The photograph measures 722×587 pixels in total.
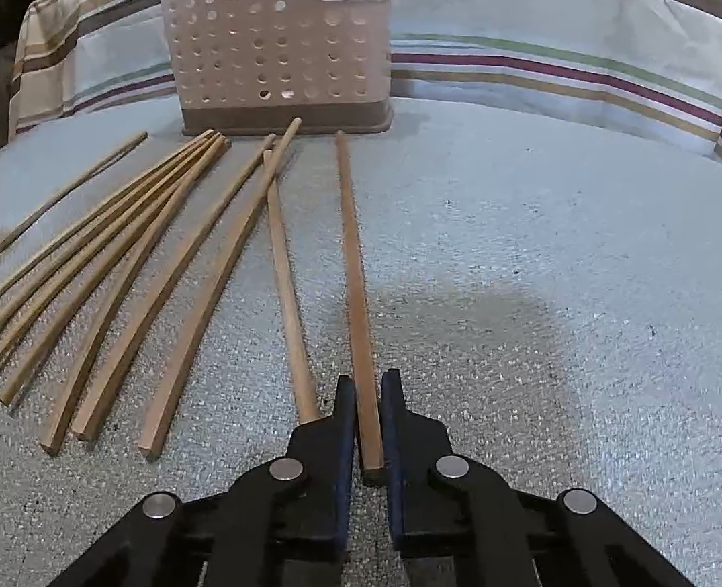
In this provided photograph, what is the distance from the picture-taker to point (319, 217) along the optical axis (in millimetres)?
211

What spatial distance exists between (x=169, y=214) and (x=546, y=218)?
21.1 cm

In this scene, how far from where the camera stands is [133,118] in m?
0.384

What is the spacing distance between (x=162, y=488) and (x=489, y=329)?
0.421 ft

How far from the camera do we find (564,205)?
21.7 centimetres

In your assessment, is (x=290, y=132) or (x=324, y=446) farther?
(x=290, y=132)

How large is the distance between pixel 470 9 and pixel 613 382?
1.377 ft

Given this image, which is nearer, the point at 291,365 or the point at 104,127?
the point at 291,365

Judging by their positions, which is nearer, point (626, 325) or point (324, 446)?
point (324, 446)

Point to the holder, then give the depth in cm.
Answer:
[281,50], 26.4 cm

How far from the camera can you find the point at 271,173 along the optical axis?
234 mm

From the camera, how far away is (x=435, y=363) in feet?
0.462

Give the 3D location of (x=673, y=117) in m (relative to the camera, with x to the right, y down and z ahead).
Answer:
(0.356, -0.199, 0.335)

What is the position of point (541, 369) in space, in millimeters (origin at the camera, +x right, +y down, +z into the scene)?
(65, 27, 136)

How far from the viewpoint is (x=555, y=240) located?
0.192 m

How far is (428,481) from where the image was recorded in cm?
7.8

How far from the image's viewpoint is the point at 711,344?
13.5 cm

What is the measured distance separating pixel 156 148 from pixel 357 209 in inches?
8.42
